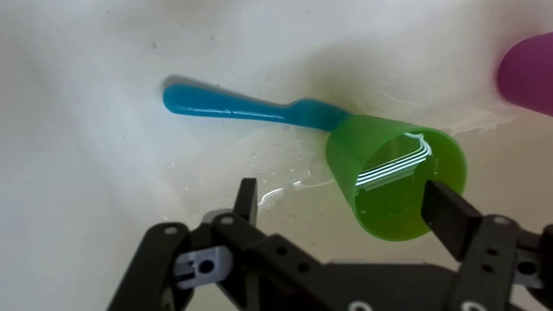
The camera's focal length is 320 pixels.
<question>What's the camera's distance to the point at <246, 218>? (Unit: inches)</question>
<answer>4.9</answer>
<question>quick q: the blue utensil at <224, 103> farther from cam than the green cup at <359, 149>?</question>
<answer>yes</answer>
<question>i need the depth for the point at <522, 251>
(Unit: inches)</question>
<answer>4.2</answer>
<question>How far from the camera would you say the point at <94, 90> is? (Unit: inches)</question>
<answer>8.9</answer>
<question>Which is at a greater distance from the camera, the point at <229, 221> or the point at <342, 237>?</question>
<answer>point at <342, 237></answer>
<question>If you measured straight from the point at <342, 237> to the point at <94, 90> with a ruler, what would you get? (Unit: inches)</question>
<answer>9.4</answer>
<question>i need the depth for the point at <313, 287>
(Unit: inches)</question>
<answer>3.0</answer>
